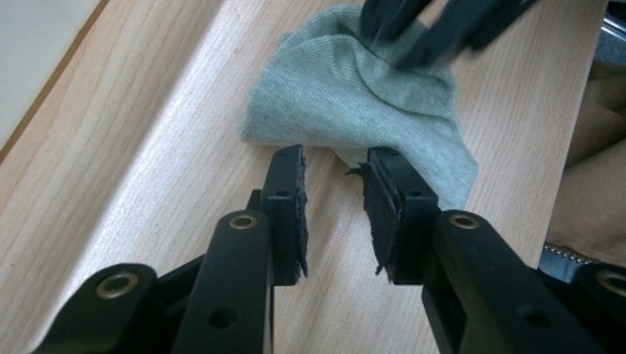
How far back from the lens is the spot at <549, 134>? A rough figure will do. Tell me briefly. -> 6 inches, roughly.
Find the depth of the spot at <101, 294>. A rough figure will do. Tell me briefly. -> The camera is 2 inches from the spot at <101, 294>.
what is distance of the spot at <84, 186> to the camera
A rough figure will do. Tell me briefly. -> That's 5 inches.
Find the distance between the spot at <347, 311> and the camera. A rough figure will do. Tell me briefly. -> Looks like 5 inches.
From the viewpoint of this shot, is the spot at <115, 74> under 3.3 inches away? Yes or no? -> No.
Need depth of the spot at <115, 236> from the camera. A rough figure will do. Tell me briefly. -> It's about 5 inches away.
Is the spot at <191, 77> at less than 11 inches from the camera? Yes or no? -> Yes.
